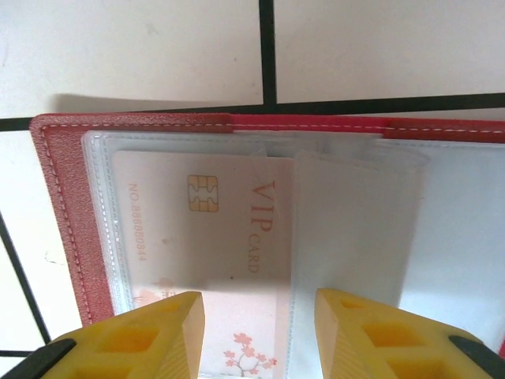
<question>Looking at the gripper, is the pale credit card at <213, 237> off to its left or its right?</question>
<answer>left</answer>
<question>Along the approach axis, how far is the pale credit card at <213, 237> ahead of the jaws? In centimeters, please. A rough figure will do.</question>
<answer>1</answer>
